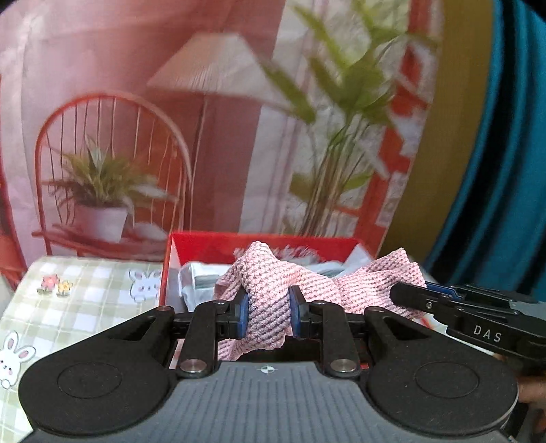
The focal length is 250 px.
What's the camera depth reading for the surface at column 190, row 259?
Around 0.344m
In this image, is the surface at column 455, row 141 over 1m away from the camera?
No
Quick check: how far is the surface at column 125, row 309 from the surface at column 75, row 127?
Around 0.373m
